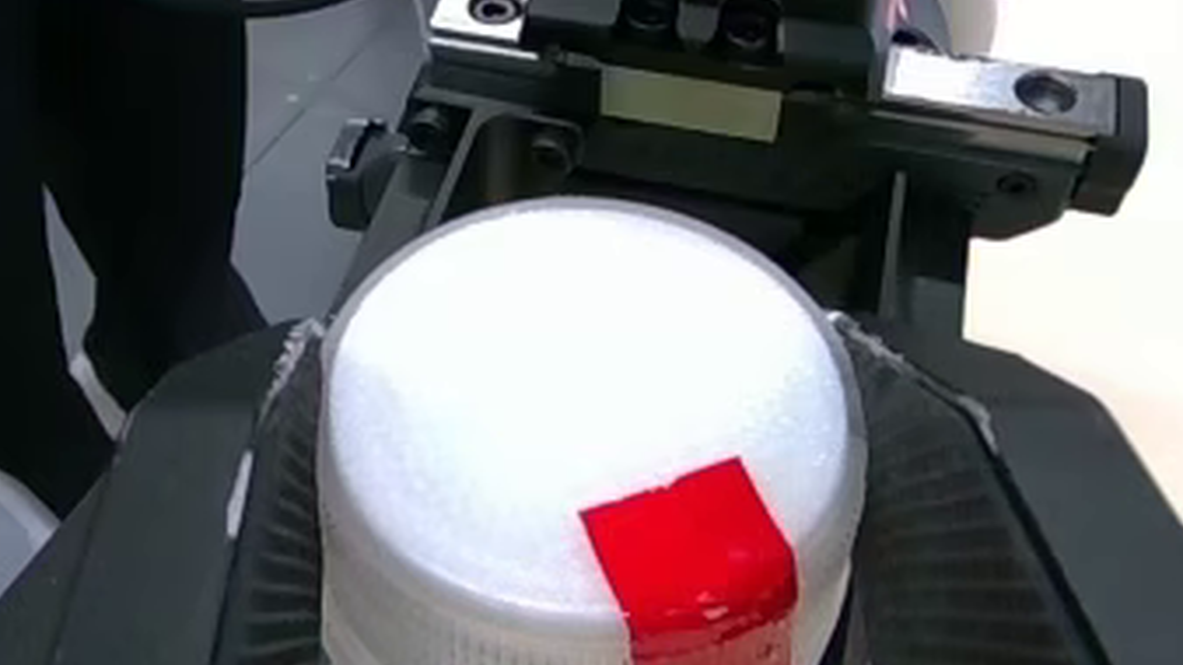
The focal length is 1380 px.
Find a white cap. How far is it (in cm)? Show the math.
Location: (593, 467)
Edge pixels: (323, 505), (859, 505)
Size in pixels = 859 - 323 = 536 px
Physical size: about 3.4 cm
Distance = focal length * physical size / size in pixels = 1380 * 3.4 / 536 = 8.8 cm
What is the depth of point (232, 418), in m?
0.080
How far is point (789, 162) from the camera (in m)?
0.142
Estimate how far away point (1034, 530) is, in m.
0.067
